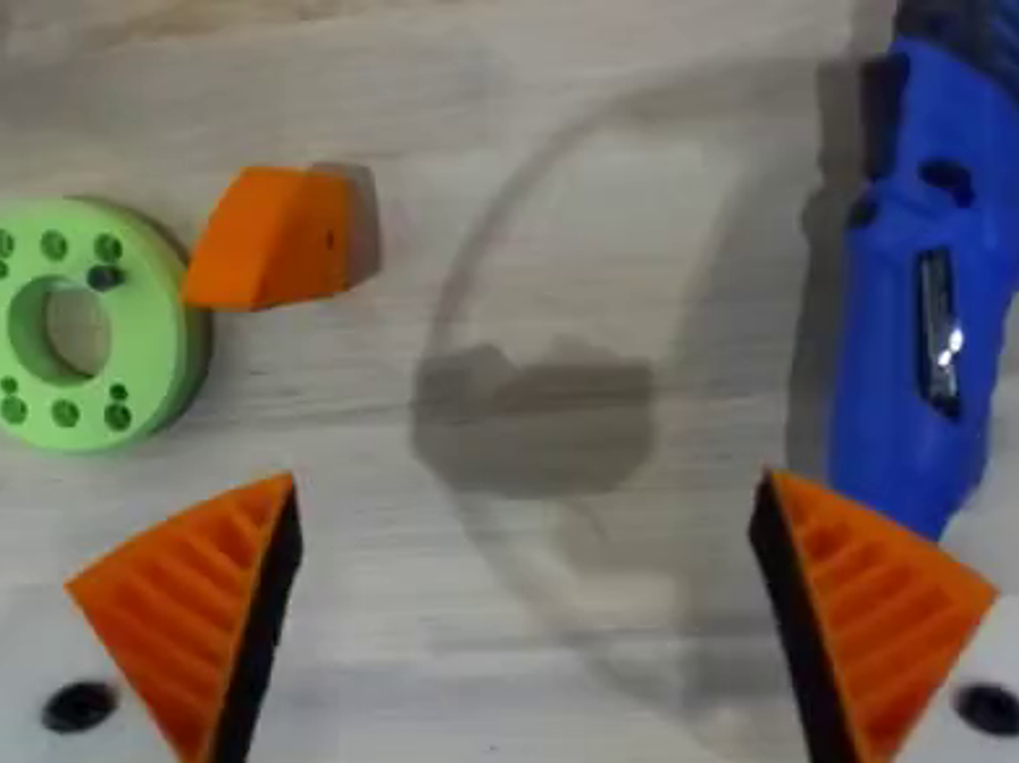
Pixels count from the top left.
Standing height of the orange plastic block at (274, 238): 3.5 inches
